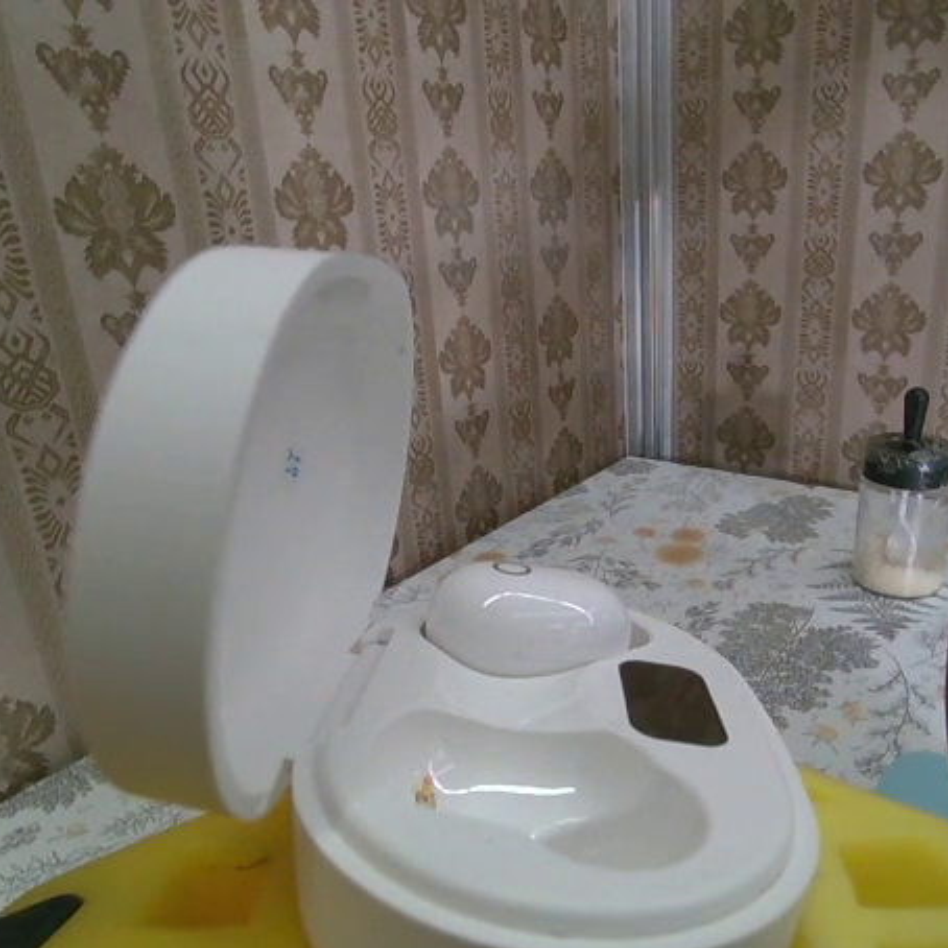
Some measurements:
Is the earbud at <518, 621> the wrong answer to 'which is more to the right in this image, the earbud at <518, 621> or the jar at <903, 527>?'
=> yes
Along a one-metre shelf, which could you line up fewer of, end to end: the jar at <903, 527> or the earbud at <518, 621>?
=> the jar
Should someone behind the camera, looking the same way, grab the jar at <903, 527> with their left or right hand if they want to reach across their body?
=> left
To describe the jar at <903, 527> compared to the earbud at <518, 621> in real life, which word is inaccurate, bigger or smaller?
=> smaller
